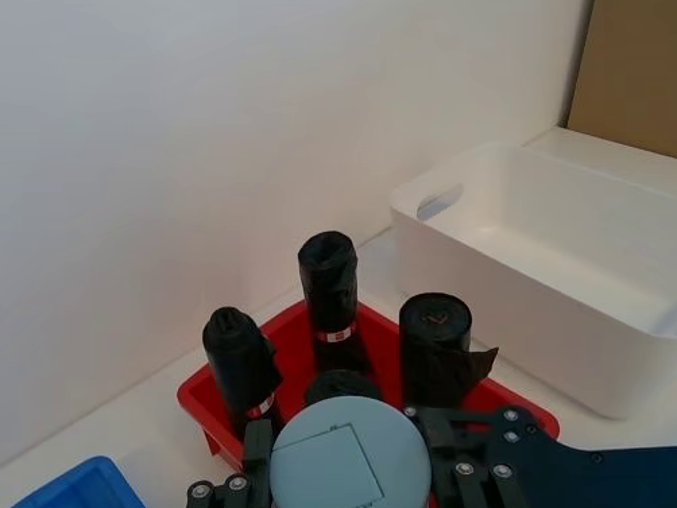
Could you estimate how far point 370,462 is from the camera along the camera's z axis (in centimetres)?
16.6

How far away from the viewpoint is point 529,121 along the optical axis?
0.87m

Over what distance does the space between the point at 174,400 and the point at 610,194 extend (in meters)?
0.48

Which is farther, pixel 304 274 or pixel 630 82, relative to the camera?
pixel 630 82

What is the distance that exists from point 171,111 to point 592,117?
73.3cm

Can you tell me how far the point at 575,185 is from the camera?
1.895 feet

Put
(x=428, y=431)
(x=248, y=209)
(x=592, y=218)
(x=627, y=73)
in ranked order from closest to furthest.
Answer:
1. (x=428, y=431)
2. (x=248, y=209)
3. (x=592, y=218)
4. (x=627, y=73)

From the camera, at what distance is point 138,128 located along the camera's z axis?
41.8 centimetres

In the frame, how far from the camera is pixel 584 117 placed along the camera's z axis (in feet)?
2.96

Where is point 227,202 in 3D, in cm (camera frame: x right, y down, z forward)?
(-10.7, -4.9, 51.0)

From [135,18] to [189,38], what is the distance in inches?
1.80

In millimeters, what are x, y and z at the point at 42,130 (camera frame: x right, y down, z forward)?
(-209, -88, 370)

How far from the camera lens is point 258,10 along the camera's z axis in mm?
450

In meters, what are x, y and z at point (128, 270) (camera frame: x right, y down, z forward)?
(-0.185, 0.014, 0.464)

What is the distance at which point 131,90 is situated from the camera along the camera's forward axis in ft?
1.32

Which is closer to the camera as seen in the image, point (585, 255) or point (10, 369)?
point (10, 369)

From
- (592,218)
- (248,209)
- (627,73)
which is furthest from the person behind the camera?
(627,73)

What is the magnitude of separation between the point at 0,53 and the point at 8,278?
16.2cm

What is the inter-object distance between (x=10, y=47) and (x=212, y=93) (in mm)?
156

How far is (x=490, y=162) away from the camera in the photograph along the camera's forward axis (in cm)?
63.4

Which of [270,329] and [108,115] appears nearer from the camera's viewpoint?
[108,115]

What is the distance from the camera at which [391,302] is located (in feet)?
1.97

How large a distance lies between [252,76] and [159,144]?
0.345ft
